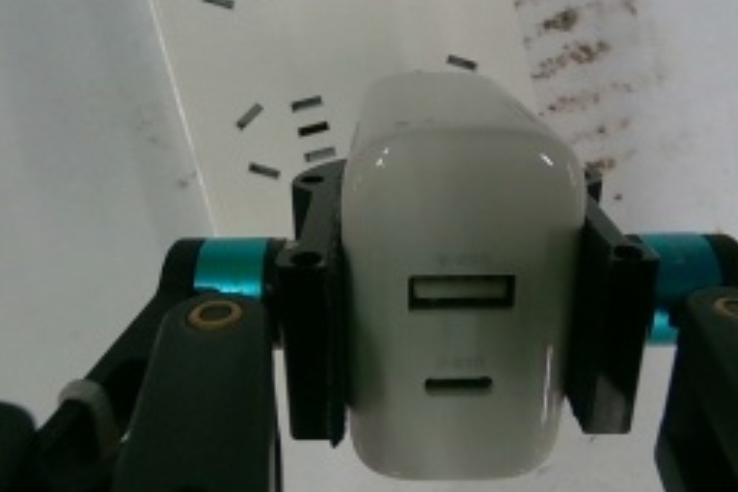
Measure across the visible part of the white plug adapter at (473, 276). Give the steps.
Physical span ~ 3.1 cm
Edge pixels: (351, 276), (574, 276)
Apparent span = 574 - 351 = 223 px
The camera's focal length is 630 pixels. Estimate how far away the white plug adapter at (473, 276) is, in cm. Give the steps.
Depth = focal length * physical span / apparent span = 630 * 3.1 / 223 = 8.8 cm
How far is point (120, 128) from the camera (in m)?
0.180
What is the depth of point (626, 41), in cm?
18.6
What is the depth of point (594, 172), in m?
0.190
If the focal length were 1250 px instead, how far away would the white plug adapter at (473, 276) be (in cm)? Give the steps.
Depth = focal length * physical span / apparent span = 1250 * 3.1 / 223 = 17.4 cm
